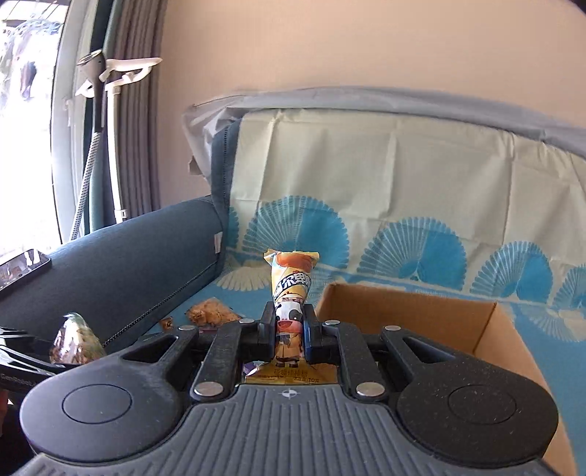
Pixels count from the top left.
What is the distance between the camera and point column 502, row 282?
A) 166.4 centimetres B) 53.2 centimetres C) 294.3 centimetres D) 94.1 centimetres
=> B
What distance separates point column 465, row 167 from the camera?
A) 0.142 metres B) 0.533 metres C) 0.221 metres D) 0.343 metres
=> B
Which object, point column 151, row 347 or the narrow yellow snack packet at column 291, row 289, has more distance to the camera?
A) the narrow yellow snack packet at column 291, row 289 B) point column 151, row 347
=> A
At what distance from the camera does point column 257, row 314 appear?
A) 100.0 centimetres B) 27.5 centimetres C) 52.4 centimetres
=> C
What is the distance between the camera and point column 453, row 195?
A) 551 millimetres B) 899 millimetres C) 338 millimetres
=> A
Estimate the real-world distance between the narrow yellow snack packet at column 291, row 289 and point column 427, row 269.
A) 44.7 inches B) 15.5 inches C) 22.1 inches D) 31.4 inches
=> C
